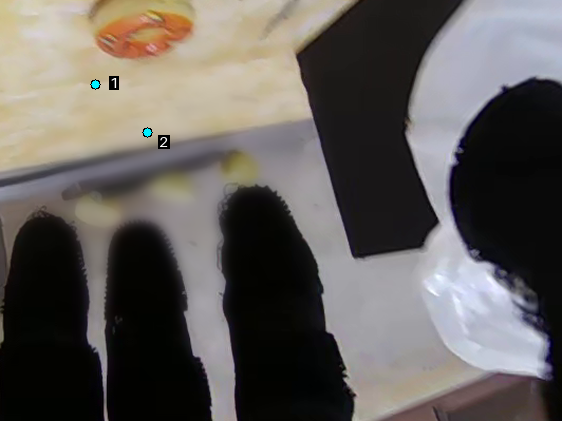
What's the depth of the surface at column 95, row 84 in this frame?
352 mm
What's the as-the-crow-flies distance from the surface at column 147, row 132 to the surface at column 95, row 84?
161 mm
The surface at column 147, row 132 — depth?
513 mm
